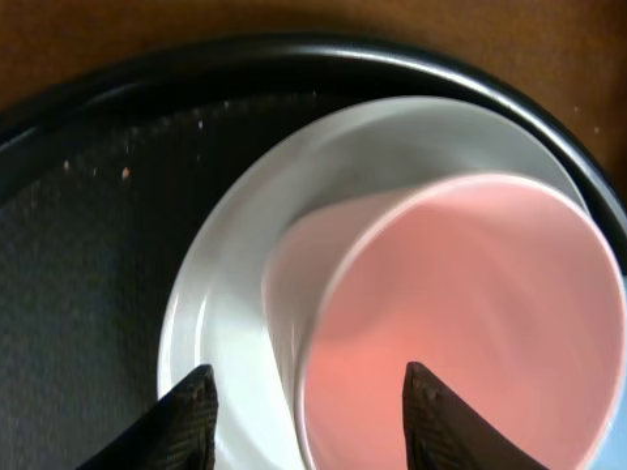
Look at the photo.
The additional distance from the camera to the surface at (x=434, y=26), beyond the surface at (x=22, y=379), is 0.038 m.
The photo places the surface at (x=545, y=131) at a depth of 0.165 m.
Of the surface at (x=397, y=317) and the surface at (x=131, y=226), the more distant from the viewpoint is the surface at (x=397, y=317).
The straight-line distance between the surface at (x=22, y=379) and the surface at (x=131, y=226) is 0.060 m.
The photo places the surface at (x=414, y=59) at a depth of 0.148 m.
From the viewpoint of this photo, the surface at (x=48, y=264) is 0.135 m away.
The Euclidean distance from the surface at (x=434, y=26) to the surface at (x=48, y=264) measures 0.169 m.
